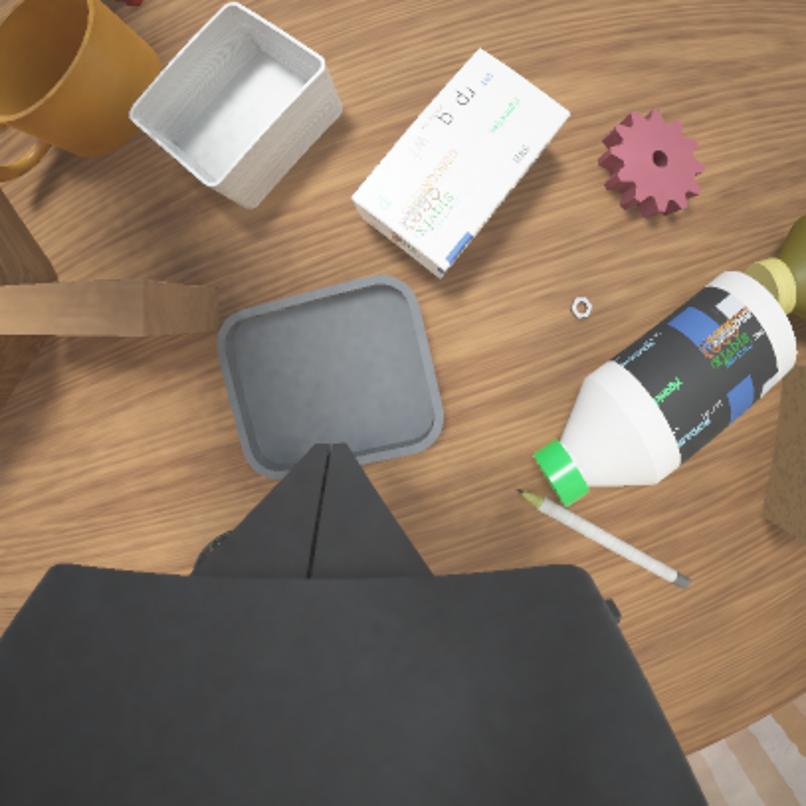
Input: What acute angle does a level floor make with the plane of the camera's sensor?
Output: 10°.
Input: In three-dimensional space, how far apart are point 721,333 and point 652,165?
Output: 9 cm.
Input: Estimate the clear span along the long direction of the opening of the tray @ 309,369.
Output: 9 cm.
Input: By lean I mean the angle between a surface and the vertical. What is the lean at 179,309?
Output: 0°.
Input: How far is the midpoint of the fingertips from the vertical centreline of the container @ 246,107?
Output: 16 cm.
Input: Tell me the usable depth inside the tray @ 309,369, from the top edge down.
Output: 1 cm.
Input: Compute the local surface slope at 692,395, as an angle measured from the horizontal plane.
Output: 11°.
